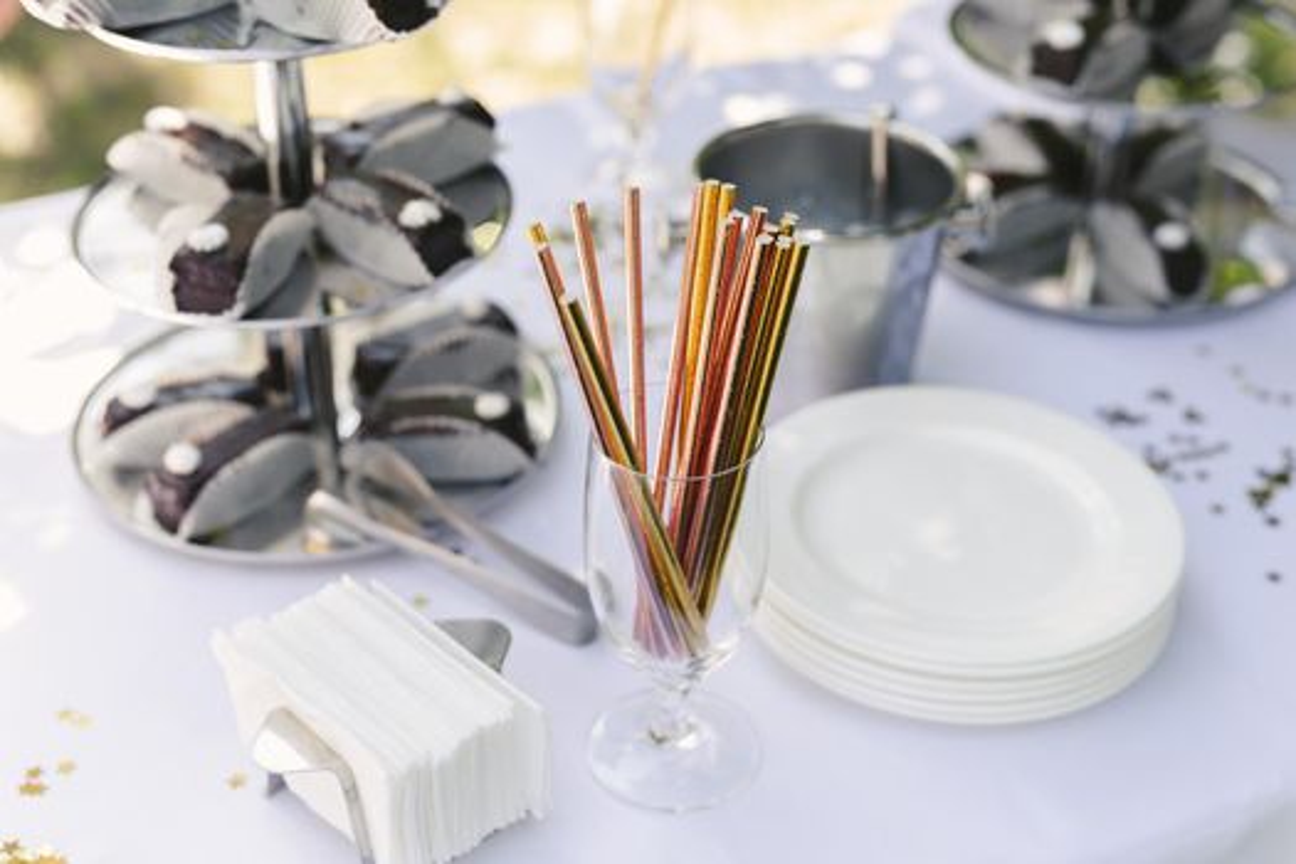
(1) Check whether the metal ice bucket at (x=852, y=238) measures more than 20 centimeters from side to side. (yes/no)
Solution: no
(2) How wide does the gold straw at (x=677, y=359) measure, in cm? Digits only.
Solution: 0.5
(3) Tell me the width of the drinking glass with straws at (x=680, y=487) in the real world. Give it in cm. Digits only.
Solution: 7.6
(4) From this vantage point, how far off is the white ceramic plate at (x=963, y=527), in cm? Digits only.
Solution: 135.2
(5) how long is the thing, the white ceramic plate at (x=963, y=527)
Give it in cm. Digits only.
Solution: 20.1
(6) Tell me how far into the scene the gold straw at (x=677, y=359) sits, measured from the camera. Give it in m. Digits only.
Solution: 1.171
